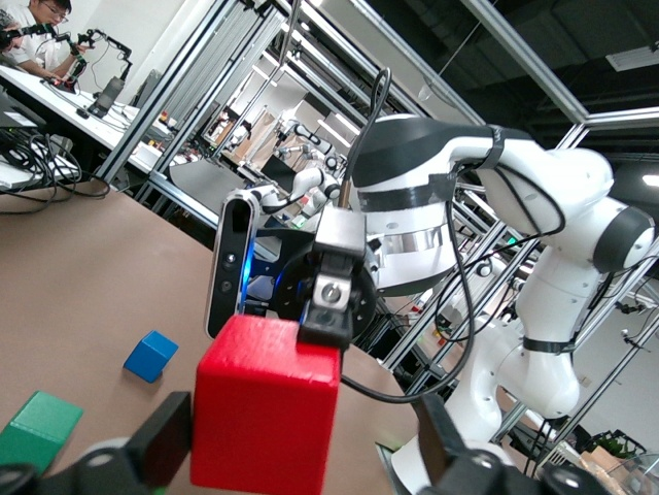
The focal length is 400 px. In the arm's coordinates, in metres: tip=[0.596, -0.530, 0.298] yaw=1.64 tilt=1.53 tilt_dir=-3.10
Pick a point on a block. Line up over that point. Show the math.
Block: at (266, 404)
Spot straight below the gripper: (307, 403)
Offset right in the picture ~ -0.017 m
Offset up in the picture ~ -0.020 m
Picture right, in the arm's axes = (cos(yaw), sin(yaw)) = (cos(1.64), sin(1.64)) = (-0.069, 0.998)
Picture up, in the arm's axes = (-sin(yaw), cos(yaw)) = (-0.998, -0.069)
Move = offset right * picture right + offset up * picture up = -0.017 * (-0.069, 0.998) + (-0.020) * (-0.998, -0.069) = (0.021, -0.016) m
Target = tip + move = (0.596, -0.530) + (0.021, -0.016) = (0.617, -0.546) m
Distance to move = sqrt(0.021**2 + (-0.016)**2) = 0.026 m
Lined up to begin with (within 0.02 m)? 0.026 >= 0.02, so no
